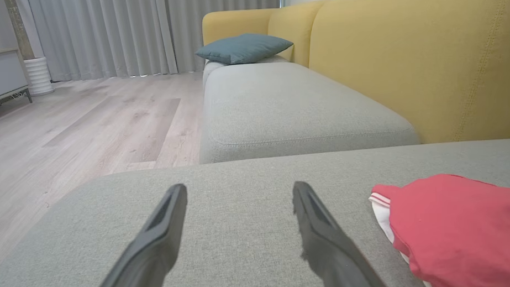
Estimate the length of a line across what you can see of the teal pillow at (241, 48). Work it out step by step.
Physical span ≈ 65.7 cm
Edges: (195, 52), (293, 44)
Span in the image = √((293 − 195)² + (52 − 44)²) = 98 px
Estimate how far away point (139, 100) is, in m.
2.368
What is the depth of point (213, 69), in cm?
161.7
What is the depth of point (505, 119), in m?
0.601
